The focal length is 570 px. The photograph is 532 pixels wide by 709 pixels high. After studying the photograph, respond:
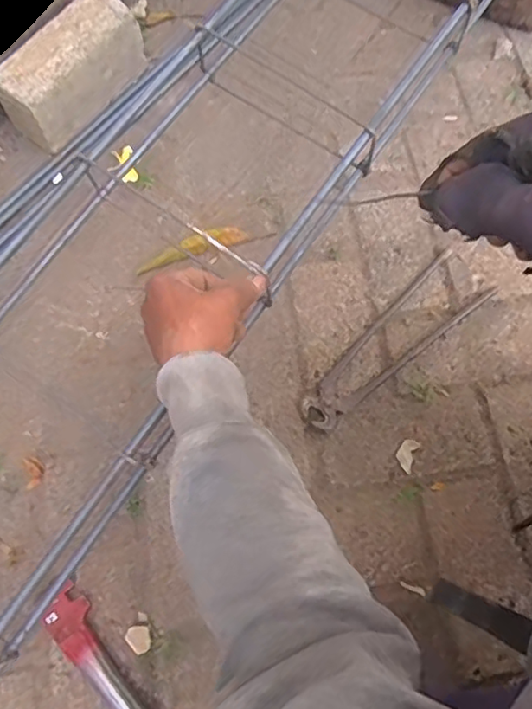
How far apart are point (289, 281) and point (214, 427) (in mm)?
386

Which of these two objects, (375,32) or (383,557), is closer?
(383,557)

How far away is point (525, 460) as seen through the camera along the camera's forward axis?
0.655 m

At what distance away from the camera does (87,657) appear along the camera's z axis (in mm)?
581

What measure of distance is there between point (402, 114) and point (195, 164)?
0.287 m

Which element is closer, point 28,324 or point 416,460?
point 416,460

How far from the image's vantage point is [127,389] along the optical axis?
699 millimetres

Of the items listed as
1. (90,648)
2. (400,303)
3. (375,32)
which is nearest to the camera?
(90,648)

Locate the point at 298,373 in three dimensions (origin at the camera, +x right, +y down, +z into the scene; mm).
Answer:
(39, 23, 701)

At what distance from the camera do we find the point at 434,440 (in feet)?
2.192

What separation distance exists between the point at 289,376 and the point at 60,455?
0.930 feet

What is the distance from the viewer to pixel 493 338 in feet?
2.332

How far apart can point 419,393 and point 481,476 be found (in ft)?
0.384

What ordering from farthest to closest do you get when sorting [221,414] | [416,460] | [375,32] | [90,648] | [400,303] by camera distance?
1. [375,32]
2. [400,303]
3. [416,460]
4. [90,648]
5. [221,414]

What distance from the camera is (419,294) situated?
2.395ft

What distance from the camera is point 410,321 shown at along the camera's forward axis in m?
0.719

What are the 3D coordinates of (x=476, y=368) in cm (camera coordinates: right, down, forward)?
(25.8, 1.7, 69.8)

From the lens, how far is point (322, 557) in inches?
13.41

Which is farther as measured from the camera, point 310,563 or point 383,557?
point 383,557

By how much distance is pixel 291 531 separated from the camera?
0.352 m

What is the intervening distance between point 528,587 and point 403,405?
236 millimetres

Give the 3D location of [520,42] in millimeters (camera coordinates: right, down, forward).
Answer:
(383, -468, 863)

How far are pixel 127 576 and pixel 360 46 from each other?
0.799 m
